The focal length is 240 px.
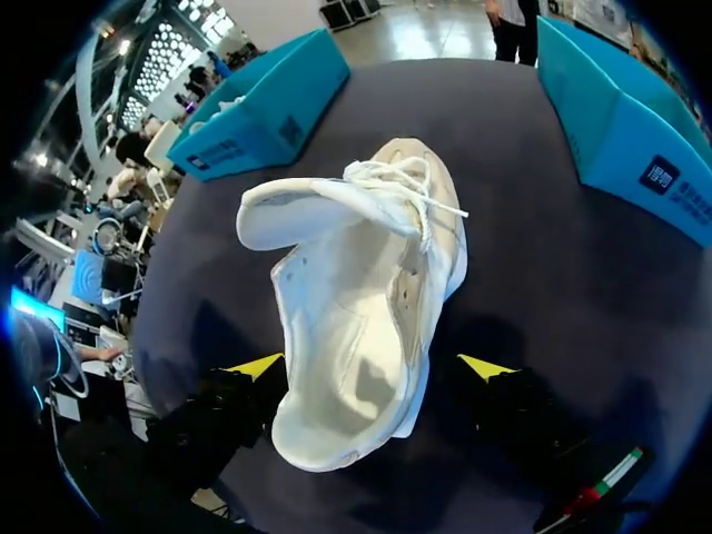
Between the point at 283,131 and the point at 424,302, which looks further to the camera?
the point at 283,131

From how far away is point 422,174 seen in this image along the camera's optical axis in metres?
0.164

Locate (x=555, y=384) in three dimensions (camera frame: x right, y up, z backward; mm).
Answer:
(168, -101, -147)

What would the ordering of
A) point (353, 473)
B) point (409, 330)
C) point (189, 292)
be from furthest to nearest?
point (189, 292) > point (353, 473) > point (409, 330)

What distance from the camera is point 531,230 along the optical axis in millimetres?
193

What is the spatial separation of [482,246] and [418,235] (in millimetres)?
120

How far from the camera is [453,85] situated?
0.283 m

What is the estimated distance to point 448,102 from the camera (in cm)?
27.2

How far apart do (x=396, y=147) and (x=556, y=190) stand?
18.7cm

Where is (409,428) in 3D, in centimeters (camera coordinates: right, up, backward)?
(3.4, -13.7, -17.2)

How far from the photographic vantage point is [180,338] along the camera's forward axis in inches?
13.01

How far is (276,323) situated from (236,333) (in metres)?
0.080

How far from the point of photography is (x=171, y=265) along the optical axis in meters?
0.415

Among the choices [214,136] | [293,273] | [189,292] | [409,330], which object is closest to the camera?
[409,330]

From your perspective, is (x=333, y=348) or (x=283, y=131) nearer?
(x=333, y=348)

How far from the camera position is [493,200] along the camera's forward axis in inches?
8.42

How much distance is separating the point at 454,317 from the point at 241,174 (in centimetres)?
45.4

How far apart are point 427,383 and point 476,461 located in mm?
99

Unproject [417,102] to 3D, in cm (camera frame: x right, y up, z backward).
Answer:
(7.2, 26.7, -29.1)

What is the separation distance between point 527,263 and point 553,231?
0.049 m

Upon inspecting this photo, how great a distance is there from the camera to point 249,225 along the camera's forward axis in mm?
86

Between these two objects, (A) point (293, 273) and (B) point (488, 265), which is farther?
(B) point (488, 265)

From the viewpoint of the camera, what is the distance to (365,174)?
15.2 cm
